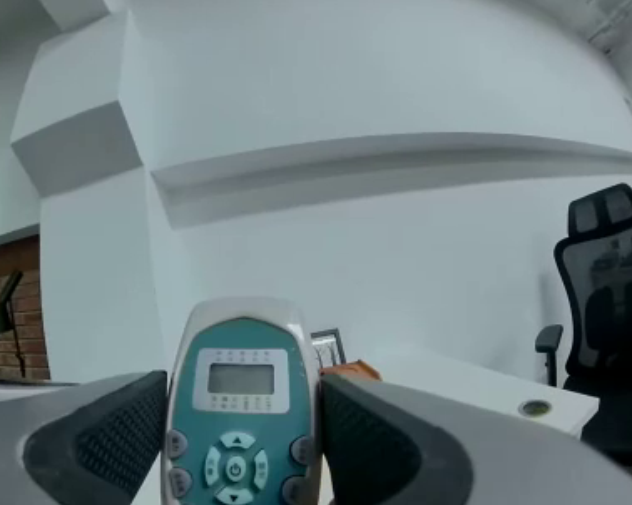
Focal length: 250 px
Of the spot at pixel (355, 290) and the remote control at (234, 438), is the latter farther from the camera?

nope

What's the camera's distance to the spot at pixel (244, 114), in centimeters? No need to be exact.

The spot at pixel (244, 114) appears at a camera distance of 72 centimeters.

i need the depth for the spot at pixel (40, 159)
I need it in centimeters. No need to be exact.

The spot at pixel (40, 159) sits 45 centimeters from the camera.

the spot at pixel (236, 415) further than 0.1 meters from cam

nope

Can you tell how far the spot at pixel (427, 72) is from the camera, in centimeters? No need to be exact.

The depth of the spot at pixel (427, 72) is 92 centimeters.

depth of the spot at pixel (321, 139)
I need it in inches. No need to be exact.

The spot at pixel (321, 139) has a depth from the camera of 30 inches.

